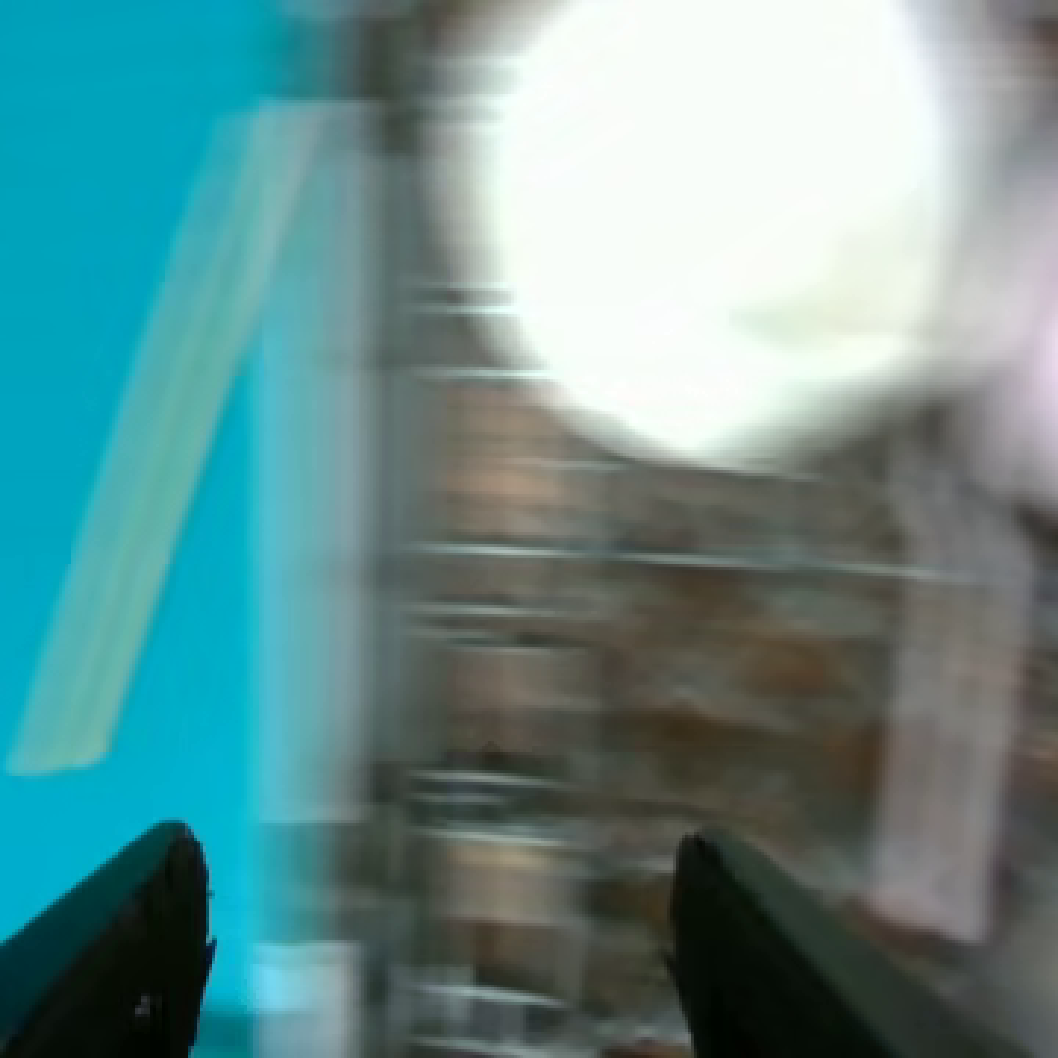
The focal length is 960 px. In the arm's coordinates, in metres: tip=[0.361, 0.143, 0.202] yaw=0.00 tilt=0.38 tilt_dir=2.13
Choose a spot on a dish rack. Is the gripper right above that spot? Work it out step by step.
Dish rack: pixel (639, 633)
Spot straight below the gripper: (577, 568)
Offset right in the picture ≈ 0.019 m
Offset up in the picture ≈ -0.019 m
Picture right, in the arm's axes = (cos(yaw), sin(yaw)) = (cos(0.00), sin(0.00)) = (1.000, 0.000)
Picture up, in the arm's axes = (-sin(yaw), cos(yaw)) = (0.000, 1.000)
Move = offset right × picture right + offset up × picture up = 0.019 × (1.000, 0.000) + (-0.019) × (0.000, 1.000) = (0.019, -0.019) m
Goal = tip + move = (0.361, 0.143) + (0.019, -0.019) = (0.380, 0.124) m
Length of the move = √(0.019² + (-0.019)²) = 0.027 m
Lined up (within 0.02 m)? 0.027 ≥ 0.02, so no
